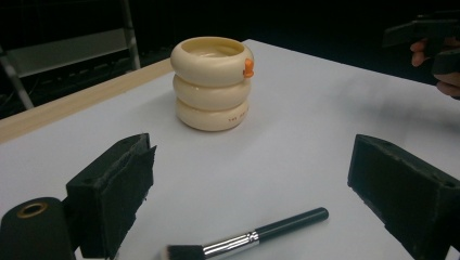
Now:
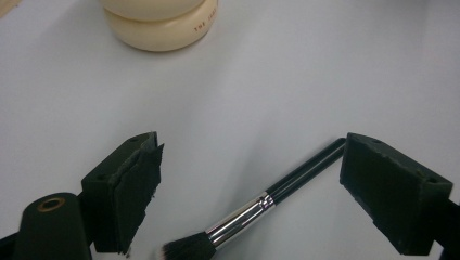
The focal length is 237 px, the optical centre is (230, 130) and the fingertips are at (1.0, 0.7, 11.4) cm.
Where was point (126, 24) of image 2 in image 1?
[187, 109]
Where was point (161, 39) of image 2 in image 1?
[205, 122]
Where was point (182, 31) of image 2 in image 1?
[220, 120]
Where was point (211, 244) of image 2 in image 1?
[202, 253]
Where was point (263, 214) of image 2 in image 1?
[248, 245]
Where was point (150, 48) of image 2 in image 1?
[197, 126]
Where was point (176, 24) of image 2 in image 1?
[218, 115]
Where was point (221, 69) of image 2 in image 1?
[241, 148]
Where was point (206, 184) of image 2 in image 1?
[209, 215]
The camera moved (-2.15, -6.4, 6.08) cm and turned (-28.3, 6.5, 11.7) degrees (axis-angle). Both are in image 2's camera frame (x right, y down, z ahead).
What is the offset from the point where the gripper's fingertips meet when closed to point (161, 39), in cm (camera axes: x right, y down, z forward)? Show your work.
In image 1: (205, 122)
Lens distortion: small
With the camera's turn undone = (205, 122) rotated by (28.3, -6.5, -11.7) degrees = (156, 1)
Disparity in y = 1 - 39 = -38 px
Pixels from centre = 1 - 130 = -129 px
Depth = (focal length × move down - pixels from centre × move ahead) / disparity = (237 × (-6.4) - (-129) × 6.08) / (-38) = (-1516.8 - (-784.32)) / (-38) = -732.48 / (-38) = 19.3 cm
Right of the camera = (x - centre x) × depth / focal length = (161 - 230) × 19.3 / 237 = -5.6 cm
Down from the camera = (y - centre y) × depth / focal length = (39 - 130) × 19.3 / 237 = -7.4 cm
From the fingertips = (right, down, depth) - fingertips = (-5.6, -7.4, 19.3) - (1.0, 0.7, 11.4) = (-6.6, -8.1, 7.9) cm
Is that point where the fingertips would close? no
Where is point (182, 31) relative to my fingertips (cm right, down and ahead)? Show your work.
In image 1: (220, 120)
Lens distortion: small
With the camera's turn undone = (220, 120) rotated by (28.3, -6.5, -11.7) degrees = (173, -5)
Disparity in y = -5 - 31 = -36 px
Pixels from centre = -5 - 130 = -135 px
Depth = (focal length × move down - pixels from centre × move ahead) / disparity = (237 × (-6.4) - (-135) × 6.08) / (-36) = (-1516.8 - (-820.8)) / (-36) = -696 / (-36) = 19.3 cm
Right of the camera = (x - centre x) × depth / focal length = (182 - 230) × 19.3 / 237 = -3.9 cm
Down from the camera = (y - centre y) × depth / focal length = (31 - 130) × 19.3 / 237 = -8.1 cm
From the fingertips = (right, down, depth) - fingertips = (-3.9, -8.1, 19.3) - (1.0, 0.7, 11.4) = (-4.9, -8.8, 7.9) cm
Is that point where the fingertips would close? no
